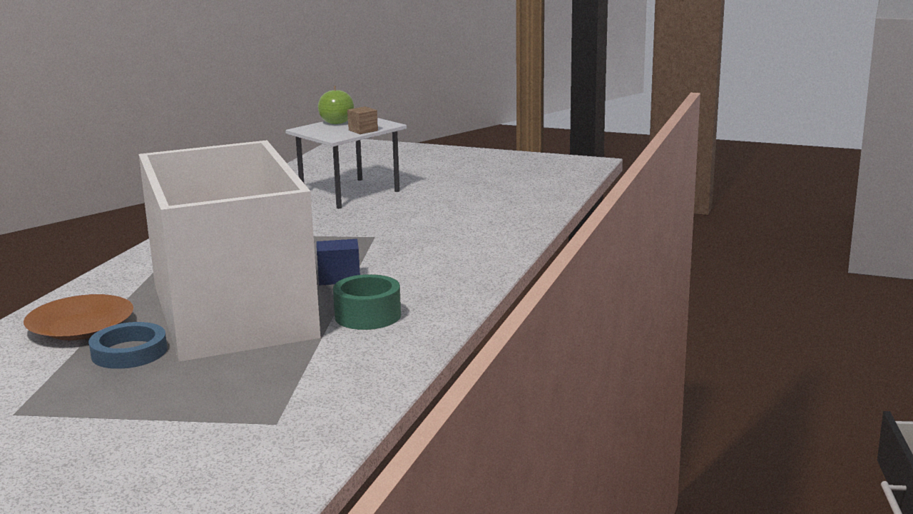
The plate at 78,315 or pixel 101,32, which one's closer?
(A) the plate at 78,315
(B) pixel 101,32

A

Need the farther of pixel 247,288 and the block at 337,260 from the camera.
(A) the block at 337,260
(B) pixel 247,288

A

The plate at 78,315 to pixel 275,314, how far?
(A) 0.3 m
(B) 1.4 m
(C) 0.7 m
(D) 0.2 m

A

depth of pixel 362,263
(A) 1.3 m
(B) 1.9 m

B

